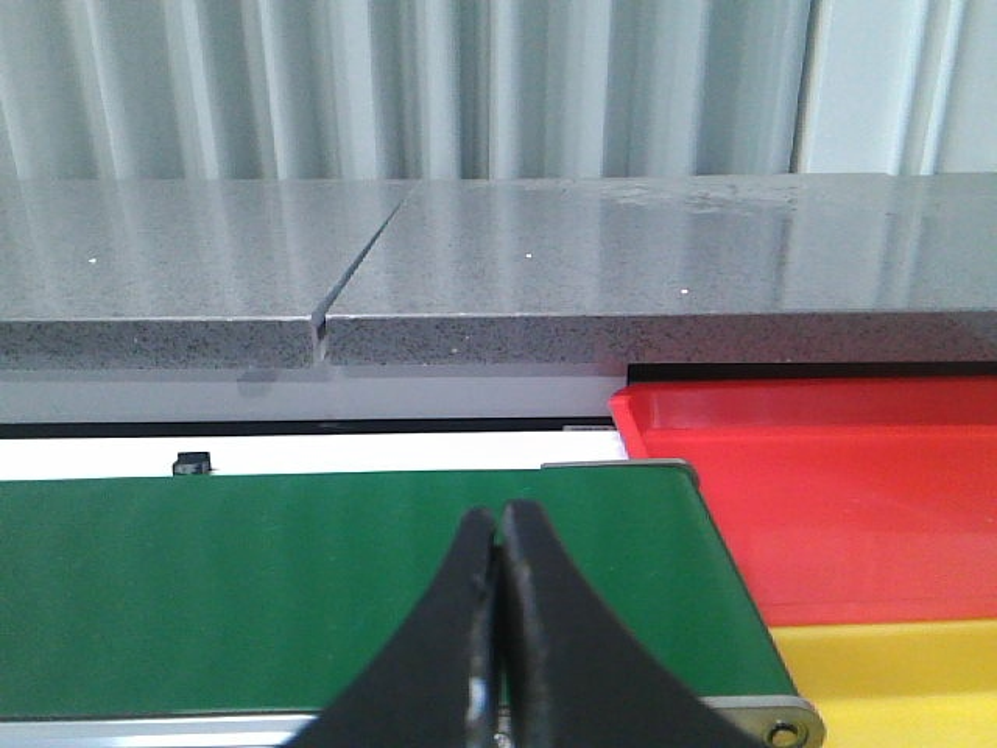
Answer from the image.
Q1. State whether the red plastic tray @ column 849, row 490 appears to the left or right of the gripper in the photo.
A1. Right.

Q2. i need to know: does the yellow tray @ column 888, row 684 go farther from the camera or closer to the camera when it's moved to the red plastic tray @ column 849, row 490?
A2. Farther.

Q3. The yellow tray @ column 888, row 684 is the goal: which vertical direction on screen gets the red plastic tray @ column 849, row 490 there?
A3. Down.

